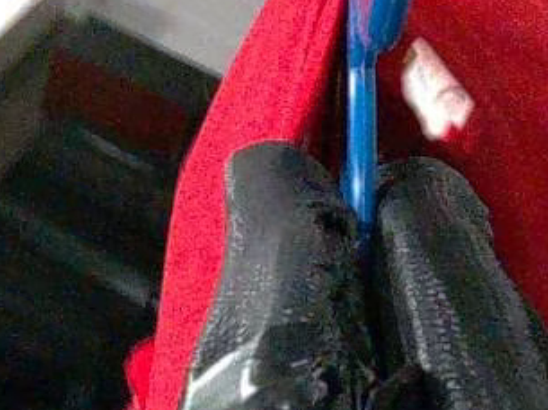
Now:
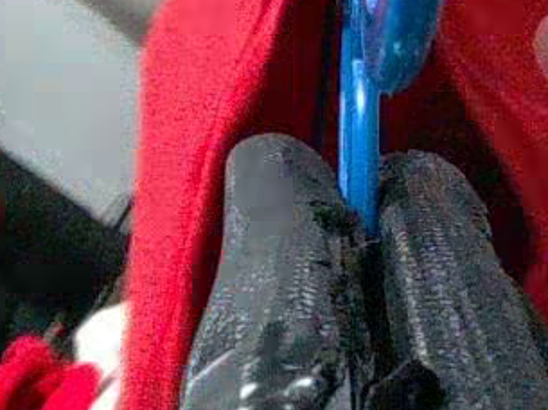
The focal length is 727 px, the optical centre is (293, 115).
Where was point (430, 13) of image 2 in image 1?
on the gripper
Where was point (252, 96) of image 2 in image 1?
moved
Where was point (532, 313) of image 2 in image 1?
on the gripper
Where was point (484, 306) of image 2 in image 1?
on the gripper
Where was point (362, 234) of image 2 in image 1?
on the gripper
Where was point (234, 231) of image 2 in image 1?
on the gripper
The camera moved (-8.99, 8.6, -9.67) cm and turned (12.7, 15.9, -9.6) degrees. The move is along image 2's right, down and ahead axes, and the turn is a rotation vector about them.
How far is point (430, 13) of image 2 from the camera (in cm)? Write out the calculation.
Match in image 1: it moves with the camera, so can't triangulate
Depth by eye: about 6.5 cm
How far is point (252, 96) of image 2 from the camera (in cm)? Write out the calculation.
Match in image 1: it moved, so can't triangulate
Depth by eye: about 11.1 cm
